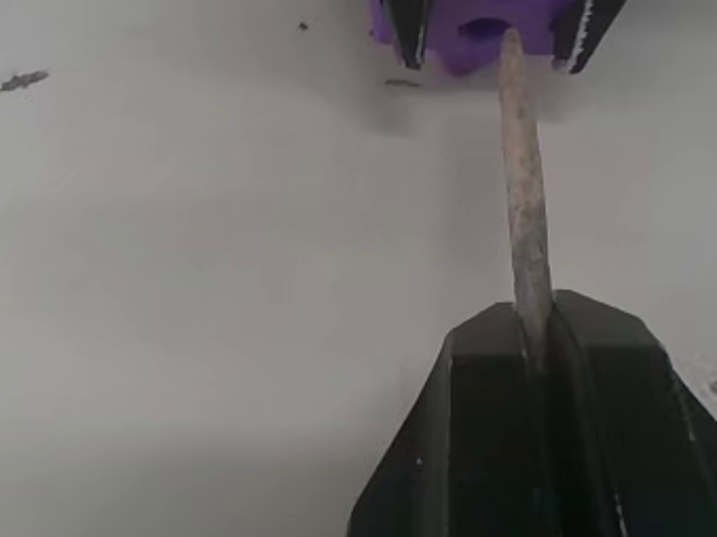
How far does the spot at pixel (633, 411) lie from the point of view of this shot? ~2.7 inches
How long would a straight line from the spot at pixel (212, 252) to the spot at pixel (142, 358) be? ~0.7 inches
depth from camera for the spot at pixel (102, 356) ~4.8 inches
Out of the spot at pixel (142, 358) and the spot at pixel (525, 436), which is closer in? the spot at pixel (525, 436)
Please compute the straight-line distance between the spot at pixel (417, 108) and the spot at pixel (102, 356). ~2.4 inches
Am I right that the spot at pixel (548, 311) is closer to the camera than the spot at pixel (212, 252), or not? yes
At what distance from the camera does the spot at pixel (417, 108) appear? ~5.4 inches
